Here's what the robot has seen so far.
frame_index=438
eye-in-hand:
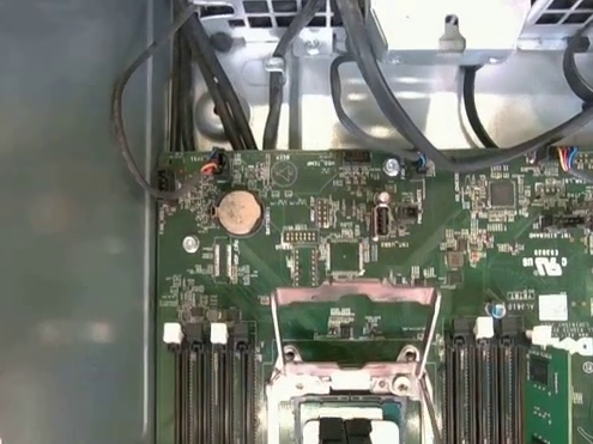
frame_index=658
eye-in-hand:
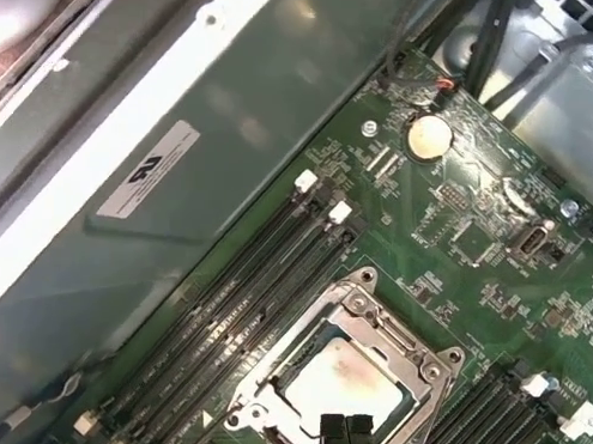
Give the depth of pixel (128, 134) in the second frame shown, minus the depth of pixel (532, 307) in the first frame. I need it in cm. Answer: -13.3 cm
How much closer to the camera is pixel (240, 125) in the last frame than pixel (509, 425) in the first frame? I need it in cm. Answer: 5.8 cm
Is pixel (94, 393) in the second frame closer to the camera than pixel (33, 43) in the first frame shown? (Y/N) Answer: N
